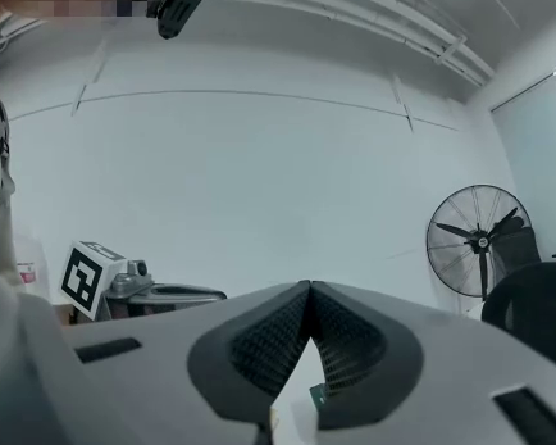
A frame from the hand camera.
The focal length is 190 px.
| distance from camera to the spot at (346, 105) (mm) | 1175 |
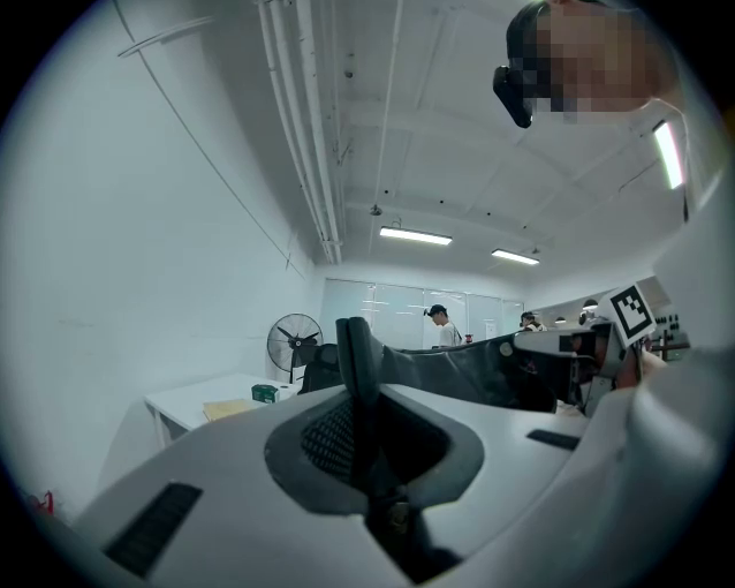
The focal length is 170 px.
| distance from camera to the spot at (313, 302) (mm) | 3614 |
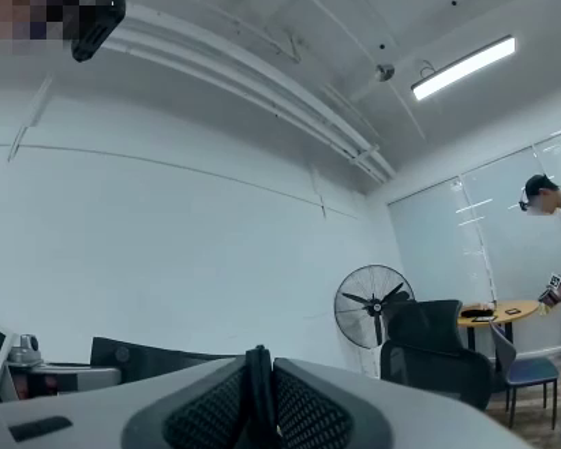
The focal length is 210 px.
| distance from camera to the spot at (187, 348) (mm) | 889 |
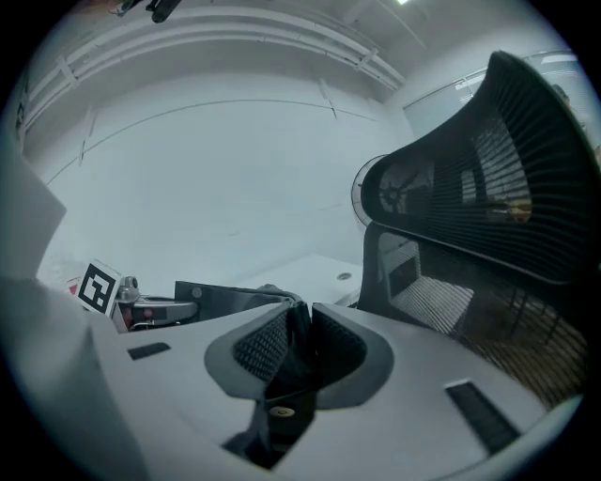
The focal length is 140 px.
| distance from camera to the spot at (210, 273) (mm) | 861 |
